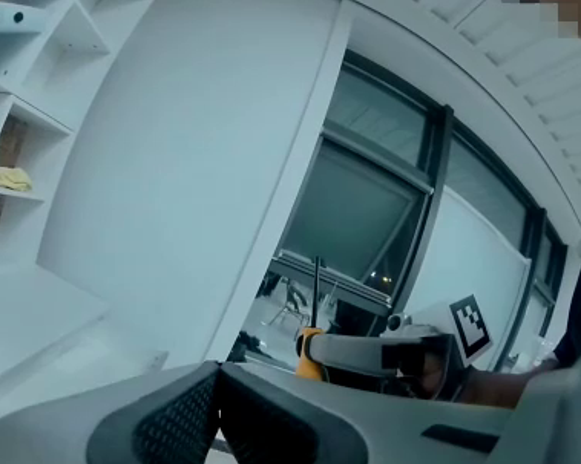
The surface at (403, 279) is at a depth of 1.52 metres.
The difference in camera distance, the surface at (150, 212) minus the screwdriver @ (308, 368), is 0.68 metres.
Seen from the camera, the surface at (121, 331) lies at a depth of 0.56 metres.
The estimated depth of the surface at (62, 251) from the camera is 0.74 metres.
